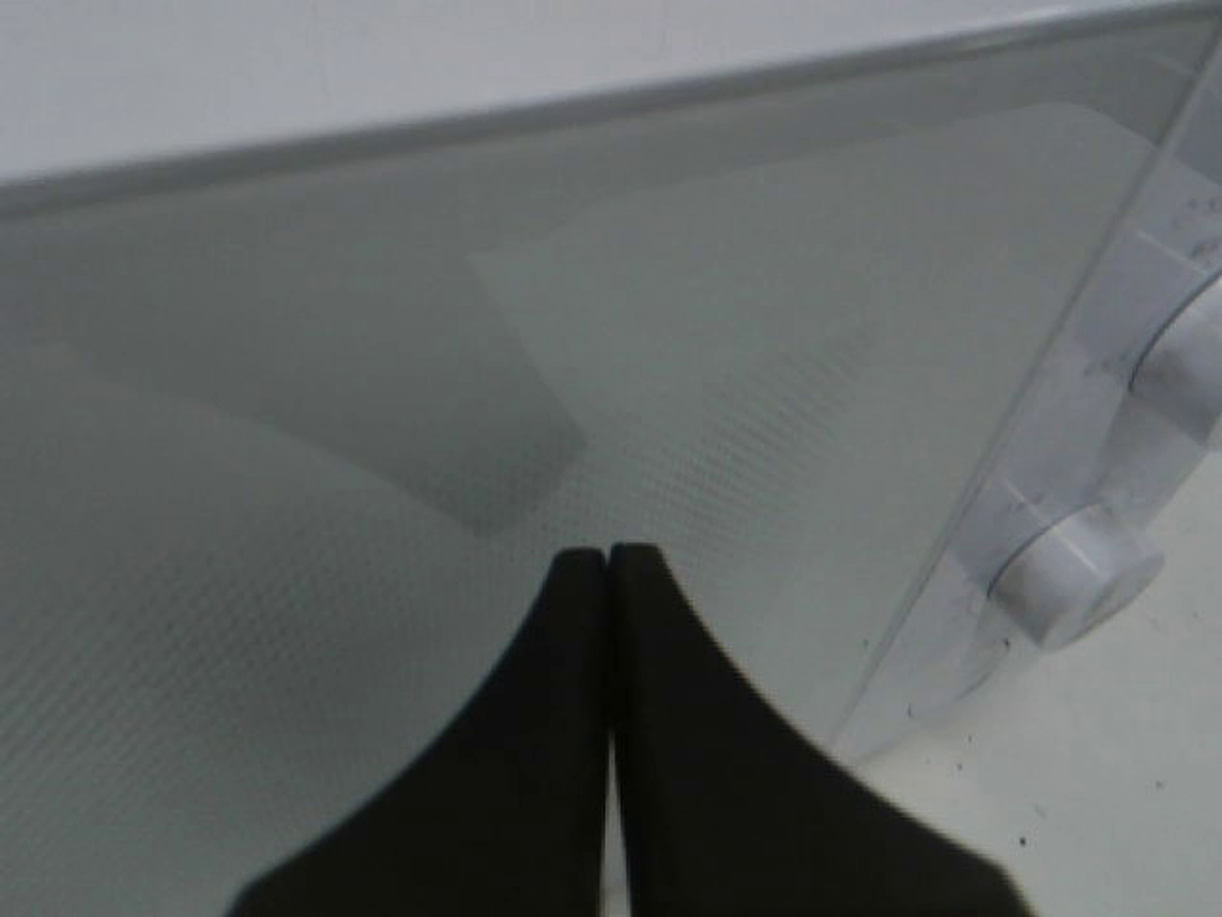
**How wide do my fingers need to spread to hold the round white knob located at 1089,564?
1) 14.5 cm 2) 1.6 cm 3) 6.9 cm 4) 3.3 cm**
4

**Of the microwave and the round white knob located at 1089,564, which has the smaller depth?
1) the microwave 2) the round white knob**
1

